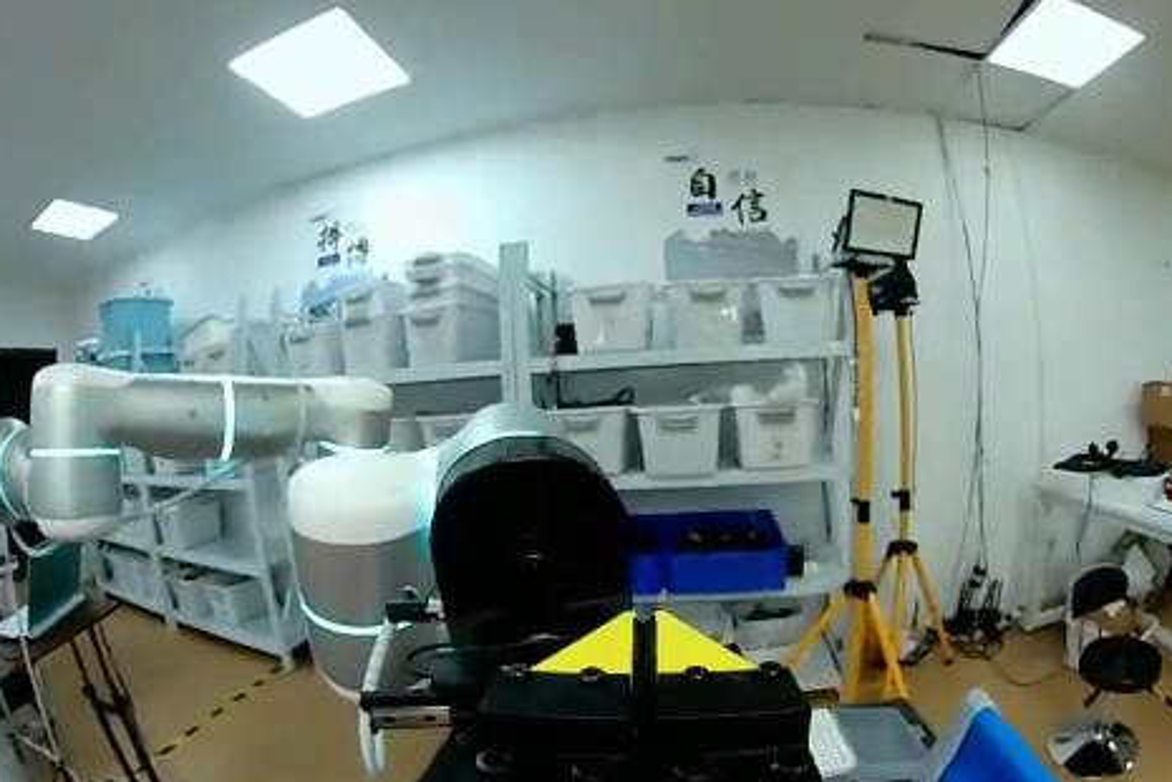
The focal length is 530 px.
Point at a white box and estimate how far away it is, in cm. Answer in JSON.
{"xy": [679, 435], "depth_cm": 171.4}
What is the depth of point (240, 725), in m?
1.467
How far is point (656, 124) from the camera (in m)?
2.259
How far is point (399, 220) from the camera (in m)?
2.372
